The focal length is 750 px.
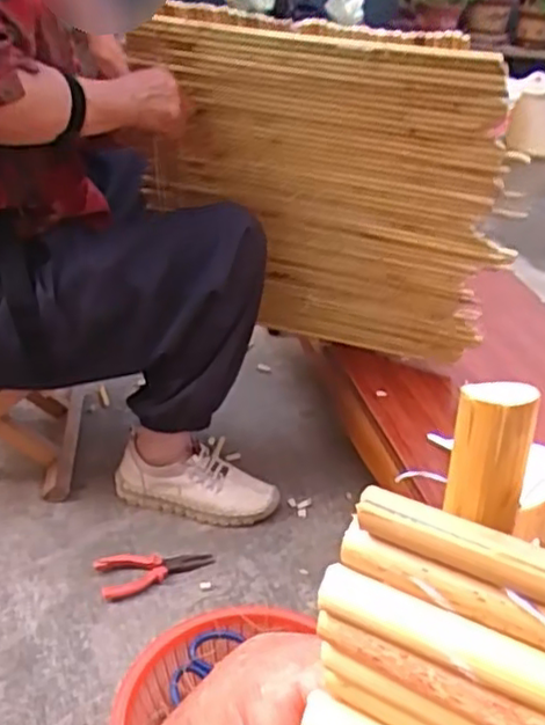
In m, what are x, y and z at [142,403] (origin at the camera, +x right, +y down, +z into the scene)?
(-0.177, 0.056, 1.030)

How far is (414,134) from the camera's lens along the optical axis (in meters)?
0.845

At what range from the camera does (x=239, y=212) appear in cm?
94.9

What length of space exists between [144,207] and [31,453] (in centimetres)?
40.3

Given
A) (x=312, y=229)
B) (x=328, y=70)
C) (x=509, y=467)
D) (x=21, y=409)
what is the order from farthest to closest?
(x=21, y=409), (x=312, y=229), (x=328, y=70), (x=509, y=467)

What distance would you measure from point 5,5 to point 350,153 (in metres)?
0.394

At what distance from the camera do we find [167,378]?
101.0cm

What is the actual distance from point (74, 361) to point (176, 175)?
29.0 cm

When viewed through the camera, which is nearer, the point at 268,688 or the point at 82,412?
the point at 268,688

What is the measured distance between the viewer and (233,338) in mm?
995

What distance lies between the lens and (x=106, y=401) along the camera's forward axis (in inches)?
51.80

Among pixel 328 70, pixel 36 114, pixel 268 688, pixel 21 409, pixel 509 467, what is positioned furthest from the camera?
pixel 21 409

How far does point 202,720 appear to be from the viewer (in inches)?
6.44

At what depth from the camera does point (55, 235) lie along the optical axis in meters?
0.958

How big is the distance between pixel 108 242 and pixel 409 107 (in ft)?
1.293

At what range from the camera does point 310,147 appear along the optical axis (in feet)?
3.059

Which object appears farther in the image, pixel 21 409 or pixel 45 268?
pixel 21 409

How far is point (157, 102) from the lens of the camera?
872mm

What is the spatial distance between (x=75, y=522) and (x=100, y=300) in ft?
1.119

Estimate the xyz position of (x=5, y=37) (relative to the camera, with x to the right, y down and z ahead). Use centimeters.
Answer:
(-24.5, -29.7, 71.8)

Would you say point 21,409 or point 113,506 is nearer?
point 113,506

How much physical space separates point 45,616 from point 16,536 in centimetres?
14.0

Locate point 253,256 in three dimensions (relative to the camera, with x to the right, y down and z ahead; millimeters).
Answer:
(-24, -134, 969)
